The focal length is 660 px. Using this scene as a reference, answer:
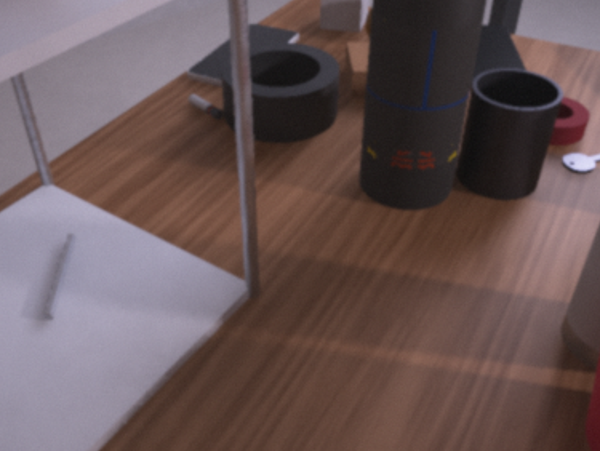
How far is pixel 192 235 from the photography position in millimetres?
499

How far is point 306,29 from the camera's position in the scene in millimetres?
791

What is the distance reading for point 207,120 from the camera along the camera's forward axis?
629 mm

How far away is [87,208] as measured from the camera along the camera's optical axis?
51.0cm

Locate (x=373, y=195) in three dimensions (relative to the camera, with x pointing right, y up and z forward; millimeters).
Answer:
(58, 24, 532)

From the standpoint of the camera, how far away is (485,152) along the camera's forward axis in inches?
20.30

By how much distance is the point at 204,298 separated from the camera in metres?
0.438

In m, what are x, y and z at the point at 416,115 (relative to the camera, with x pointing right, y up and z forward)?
(0.082, 0.078, 0.470)

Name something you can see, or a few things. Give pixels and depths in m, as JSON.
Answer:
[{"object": "mug", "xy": [508, 133], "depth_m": 0.497}]

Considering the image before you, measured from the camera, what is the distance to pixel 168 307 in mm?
431

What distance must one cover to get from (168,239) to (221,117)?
0.178 metres

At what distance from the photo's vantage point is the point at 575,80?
69.0 centimetres

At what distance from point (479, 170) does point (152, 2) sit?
33.1 centimetres
